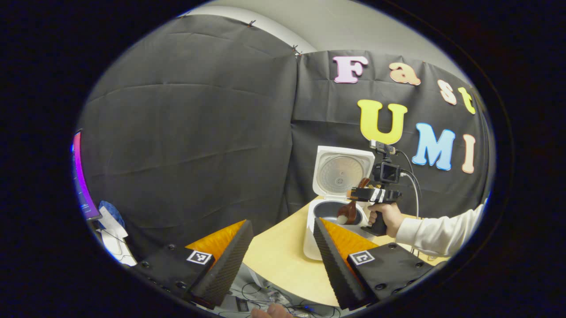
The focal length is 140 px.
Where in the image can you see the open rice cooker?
(329, 212)

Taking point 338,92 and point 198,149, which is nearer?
point 198,149

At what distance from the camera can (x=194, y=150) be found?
0.638 metres

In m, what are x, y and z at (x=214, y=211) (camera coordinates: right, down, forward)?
(-0.440, 0.356, 0.758)

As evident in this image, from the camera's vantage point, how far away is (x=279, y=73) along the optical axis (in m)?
0.999

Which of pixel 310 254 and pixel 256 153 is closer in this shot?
pixel 310 254

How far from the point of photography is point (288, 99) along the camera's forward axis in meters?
1.130

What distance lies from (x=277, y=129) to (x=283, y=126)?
0.078 metres

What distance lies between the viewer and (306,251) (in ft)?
1.403

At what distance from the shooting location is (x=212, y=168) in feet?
2.419

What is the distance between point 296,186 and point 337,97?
0.958 m

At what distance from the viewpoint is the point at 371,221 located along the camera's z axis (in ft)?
1.026

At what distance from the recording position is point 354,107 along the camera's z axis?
36.43 inches

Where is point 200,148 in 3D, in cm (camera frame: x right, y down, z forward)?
(-45.2, -7.9, 66.4)

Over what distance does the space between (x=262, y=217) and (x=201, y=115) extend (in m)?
0.988

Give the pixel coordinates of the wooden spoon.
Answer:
(348, 213)

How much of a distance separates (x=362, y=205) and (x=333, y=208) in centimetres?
19.2

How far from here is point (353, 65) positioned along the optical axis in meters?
0.851

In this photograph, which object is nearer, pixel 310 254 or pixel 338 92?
pixel 310 254

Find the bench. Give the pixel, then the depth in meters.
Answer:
(278, 256), 0.447 meters
